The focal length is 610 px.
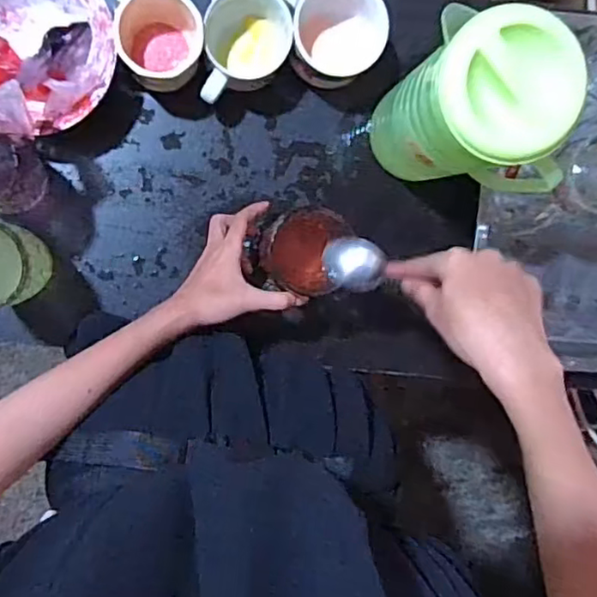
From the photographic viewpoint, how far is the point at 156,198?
61.3 cm

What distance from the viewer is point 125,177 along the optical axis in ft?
1.985

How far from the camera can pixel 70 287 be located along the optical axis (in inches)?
24.25

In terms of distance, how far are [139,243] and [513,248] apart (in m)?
0.393

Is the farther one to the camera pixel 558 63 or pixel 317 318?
pixel 317 318

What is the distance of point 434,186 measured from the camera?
0.641 m

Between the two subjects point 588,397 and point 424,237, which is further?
point 588,397

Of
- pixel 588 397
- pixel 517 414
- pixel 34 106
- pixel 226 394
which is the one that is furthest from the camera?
pixel 588 397

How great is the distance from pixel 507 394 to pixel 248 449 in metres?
0.169

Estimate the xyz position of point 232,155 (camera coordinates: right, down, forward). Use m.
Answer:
(-0.069, -0.146, 0.625)

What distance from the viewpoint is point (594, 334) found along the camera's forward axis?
70.8 cm

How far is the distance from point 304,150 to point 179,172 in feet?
0.428

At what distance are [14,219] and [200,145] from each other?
20.1 centimetres

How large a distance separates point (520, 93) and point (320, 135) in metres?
0.225

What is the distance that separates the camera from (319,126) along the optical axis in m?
0.640

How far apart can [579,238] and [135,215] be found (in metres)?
0.470

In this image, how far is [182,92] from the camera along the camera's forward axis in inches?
23.82

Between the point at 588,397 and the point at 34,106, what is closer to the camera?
the point at 34,106

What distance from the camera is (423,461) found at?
59.08 inches

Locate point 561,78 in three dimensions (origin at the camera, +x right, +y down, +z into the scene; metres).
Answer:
(0.188, -0.159, 0.471)

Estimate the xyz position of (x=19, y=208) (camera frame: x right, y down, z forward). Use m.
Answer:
(-0.257, -0.083, 0.540)

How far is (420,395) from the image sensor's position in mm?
1486

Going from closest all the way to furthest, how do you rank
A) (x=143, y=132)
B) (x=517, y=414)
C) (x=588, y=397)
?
(x=517, y=414) < (x=143, y=132) < (x=588, y=397)
